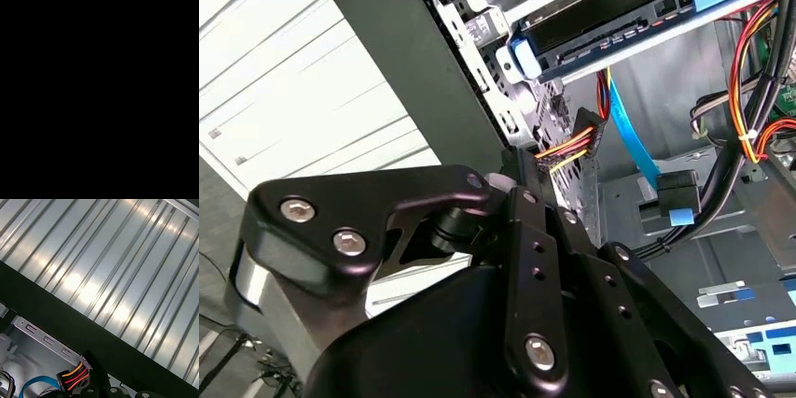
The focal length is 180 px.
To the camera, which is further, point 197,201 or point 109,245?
point 197,201

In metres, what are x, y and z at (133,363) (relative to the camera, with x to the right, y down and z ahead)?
(0.035, 0.068, 0.190)

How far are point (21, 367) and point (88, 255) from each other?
0.259 meters

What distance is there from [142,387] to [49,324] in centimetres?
11.5

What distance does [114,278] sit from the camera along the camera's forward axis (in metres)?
0.394

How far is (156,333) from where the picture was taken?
387 mm

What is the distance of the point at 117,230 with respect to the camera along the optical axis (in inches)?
16.49

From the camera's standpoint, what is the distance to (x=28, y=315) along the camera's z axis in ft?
0.594

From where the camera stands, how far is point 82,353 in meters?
0.182

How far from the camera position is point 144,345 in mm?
379

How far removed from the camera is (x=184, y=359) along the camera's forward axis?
1.271 feet

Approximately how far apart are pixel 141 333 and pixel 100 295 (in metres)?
0.116

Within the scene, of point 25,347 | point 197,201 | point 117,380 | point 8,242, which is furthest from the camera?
point 197,201

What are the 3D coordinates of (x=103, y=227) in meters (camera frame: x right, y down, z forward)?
(0.008, -0.158, 0.414)

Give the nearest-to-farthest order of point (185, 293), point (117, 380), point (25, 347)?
point (117, 380) < point (25, 347) < point (185, 293)

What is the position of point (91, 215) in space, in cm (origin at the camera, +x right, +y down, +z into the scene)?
(-1.8, -18.8, 41.6)

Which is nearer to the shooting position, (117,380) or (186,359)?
(117,380)

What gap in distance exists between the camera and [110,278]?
1.288 ft

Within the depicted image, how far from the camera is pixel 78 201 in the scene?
417 millimetres

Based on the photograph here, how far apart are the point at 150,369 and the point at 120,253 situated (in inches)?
10.88

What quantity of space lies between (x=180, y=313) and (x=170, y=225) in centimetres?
21.0

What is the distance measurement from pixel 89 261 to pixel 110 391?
12.39 inches

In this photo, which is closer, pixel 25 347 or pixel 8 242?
pixel 25 347
